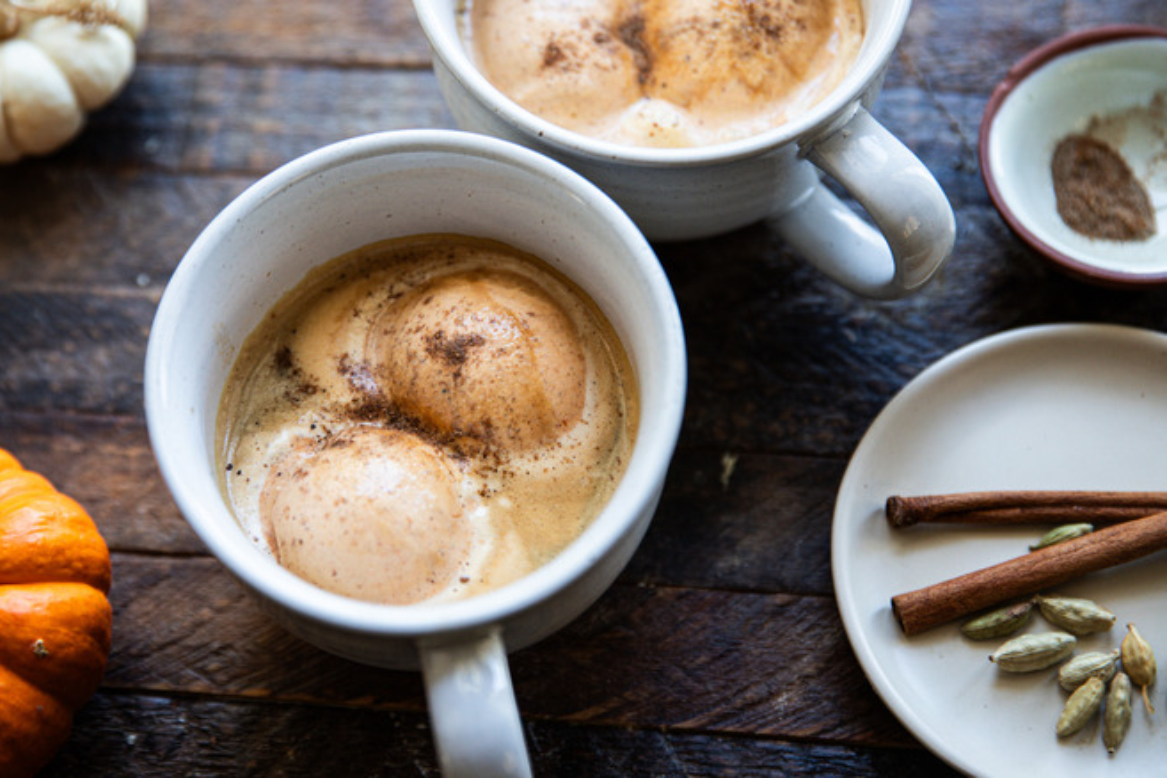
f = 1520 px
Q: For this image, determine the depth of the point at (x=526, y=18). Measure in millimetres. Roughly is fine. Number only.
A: 340
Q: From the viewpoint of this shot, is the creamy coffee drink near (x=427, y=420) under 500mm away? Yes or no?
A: Yes.
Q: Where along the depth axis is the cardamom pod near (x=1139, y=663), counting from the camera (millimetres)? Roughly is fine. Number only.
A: 325
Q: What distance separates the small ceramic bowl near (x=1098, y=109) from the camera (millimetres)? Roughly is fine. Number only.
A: 378
